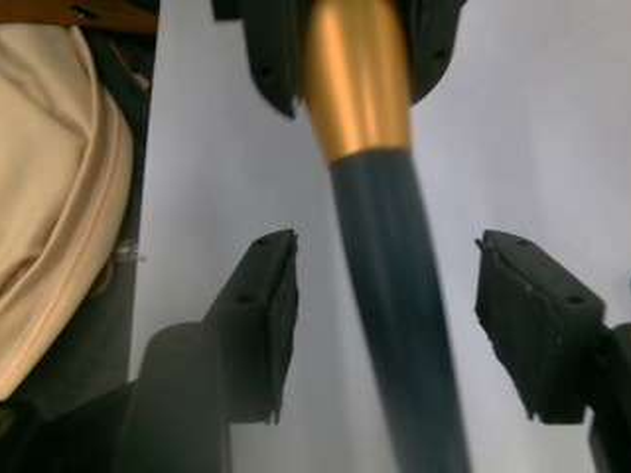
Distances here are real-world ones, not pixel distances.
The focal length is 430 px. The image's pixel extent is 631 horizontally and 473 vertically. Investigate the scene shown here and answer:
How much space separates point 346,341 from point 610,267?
110 millimetres

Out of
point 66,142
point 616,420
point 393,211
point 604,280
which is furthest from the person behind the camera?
point 66,142

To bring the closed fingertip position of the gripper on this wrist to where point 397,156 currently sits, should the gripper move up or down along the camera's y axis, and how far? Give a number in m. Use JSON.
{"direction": "up", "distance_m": 0.022}

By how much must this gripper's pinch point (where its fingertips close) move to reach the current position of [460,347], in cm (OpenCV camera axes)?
(3.9, 3.8, 5.3)

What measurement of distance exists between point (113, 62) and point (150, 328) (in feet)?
0.604

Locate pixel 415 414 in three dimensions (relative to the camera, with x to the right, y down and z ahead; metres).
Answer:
(0.019, 0.033, 0.079)

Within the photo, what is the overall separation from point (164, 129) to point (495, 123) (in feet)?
0.466

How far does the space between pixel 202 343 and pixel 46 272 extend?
19.0cm

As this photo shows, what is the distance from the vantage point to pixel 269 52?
8.4 cm

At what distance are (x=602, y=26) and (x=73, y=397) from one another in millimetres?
309

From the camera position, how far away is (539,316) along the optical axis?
7.1 centimetres

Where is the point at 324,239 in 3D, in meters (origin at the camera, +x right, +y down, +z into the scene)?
(0.004, 0.001, 0.177)

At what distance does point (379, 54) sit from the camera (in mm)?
80

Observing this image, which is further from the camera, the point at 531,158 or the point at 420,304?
the point at 531,158

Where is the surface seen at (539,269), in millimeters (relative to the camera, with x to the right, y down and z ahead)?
(42, 6, 77)

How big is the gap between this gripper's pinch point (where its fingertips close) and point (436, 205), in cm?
7.2

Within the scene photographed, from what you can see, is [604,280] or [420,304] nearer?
[420,304]

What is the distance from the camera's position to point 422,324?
0.257ft

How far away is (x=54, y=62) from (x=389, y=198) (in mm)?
247

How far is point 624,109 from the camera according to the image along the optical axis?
0.550ft

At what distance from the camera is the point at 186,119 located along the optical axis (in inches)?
7.53

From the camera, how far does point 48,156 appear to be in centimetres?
22.8

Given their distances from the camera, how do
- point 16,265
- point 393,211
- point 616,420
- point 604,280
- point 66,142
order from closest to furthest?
point 616,420 < point 393,211 < point 604,280 < point 16,265 < point 66,142

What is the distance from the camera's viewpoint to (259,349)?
7.3 cm

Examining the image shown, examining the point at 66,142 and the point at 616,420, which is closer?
the point at 616,420

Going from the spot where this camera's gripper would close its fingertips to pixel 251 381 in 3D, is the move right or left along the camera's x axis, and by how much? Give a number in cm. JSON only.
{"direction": "left", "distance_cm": 2.9}

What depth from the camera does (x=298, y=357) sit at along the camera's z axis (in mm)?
172
